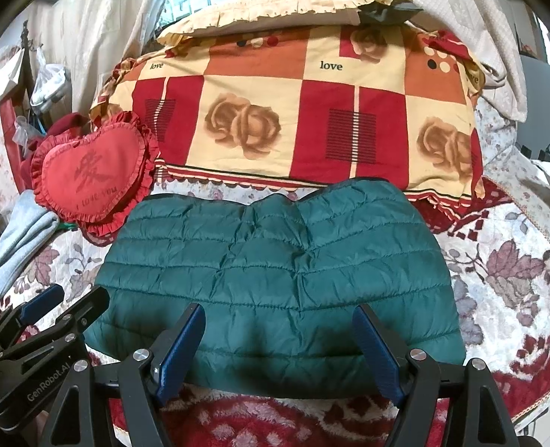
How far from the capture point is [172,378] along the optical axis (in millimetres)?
63

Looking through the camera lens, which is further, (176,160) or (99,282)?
(176,160)

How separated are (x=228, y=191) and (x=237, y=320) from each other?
16.49 inches

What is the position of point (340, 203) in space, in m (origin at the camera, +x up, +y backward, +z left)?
(0.027, -0.292, -0.085)

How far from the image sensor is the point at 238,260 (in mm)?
229

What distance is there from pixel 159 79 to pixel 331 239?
678mm

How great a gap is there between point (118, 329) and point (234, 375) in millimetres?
146

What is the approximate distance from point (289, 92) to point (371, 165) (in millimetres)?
264

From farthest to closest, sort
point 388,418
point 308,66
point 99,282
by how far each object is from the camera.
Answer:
1. point 308,66
2. point 99,282
3. point 388,418

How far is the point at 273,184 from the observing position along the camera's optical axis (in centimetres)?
53.6

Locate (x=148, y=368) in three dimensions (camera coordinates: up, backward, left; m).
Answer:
(-0.050, -0.061, 0.045)

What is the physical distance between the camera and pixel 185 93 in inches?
21.32

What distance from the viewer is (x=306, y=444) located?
0.468 ft

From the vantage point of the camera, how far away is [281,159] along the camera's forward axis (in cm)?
52.5

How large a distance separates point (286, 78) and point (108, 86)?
61.7cm

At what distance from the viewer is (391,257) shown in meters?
0.206

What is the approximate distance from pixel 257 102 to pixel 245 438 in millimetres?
635

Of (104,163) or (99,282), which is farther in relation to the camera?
(104,163)

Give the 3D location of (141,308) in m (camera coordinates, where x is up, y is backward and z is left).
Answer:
(-0.085, -0.199, 0.139)

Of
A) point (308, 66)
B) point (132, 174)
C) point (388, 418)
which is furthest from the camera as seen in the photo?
point (132, 174)

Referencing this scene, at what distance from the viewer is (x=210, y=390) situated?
0.647 ft

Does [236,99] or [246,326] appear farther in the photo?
[236,99]

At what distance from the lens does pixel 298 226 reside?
281 millimetres
